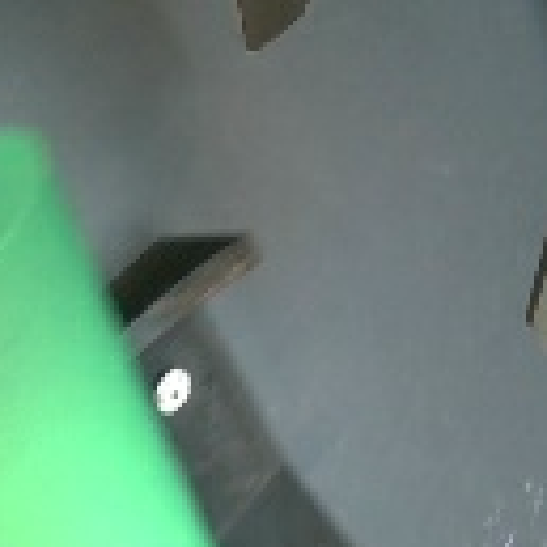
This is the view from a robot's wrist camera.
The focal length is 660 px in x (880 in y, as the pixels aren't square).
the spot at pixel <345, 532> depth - 0.27 m
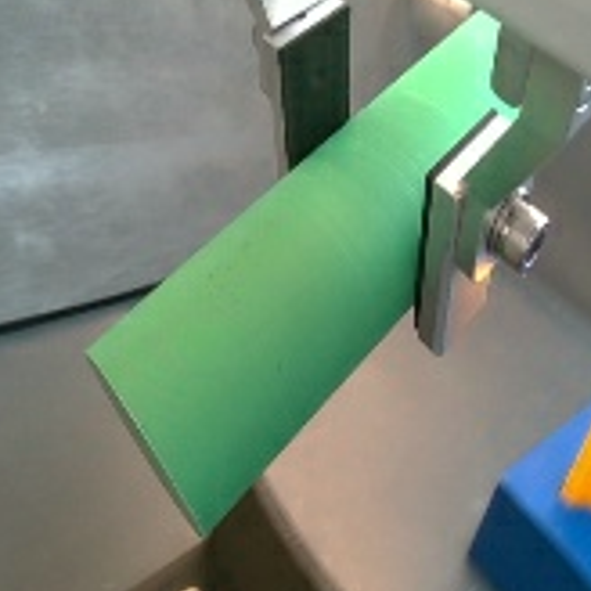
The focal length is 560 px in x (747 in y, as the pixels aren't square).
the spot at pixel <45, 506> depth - 0.29 m
